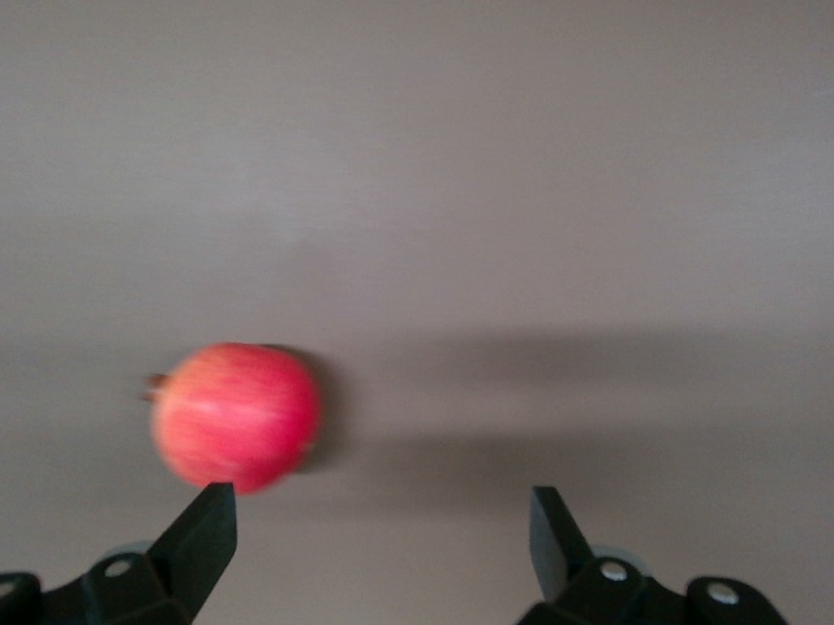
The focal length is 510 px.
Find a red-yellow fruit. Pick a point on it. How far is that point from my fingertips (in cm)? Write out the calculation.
Where the fingertips would meet: at (387, 497), depth ≈ 16.4 cm
Red-yellow fruit: at (236, 410), depth ≈ 25.0 cm
Forward = object depth − fingertip depth = 25.0 − 16.4 = 8.6 cm
Right of the fingertips ≈ -8.1 cm
Down from the fingertips ≈ -1.2 cm
Straight-line distance = √(forward² + right² + down²) = √(8.6² + (-8.1)² + (-1.2)²) = 11.9 cm
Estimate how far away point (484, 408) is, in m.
0.295
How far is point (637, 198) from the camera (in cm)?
28.3
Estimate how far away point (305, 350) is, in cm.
29.8
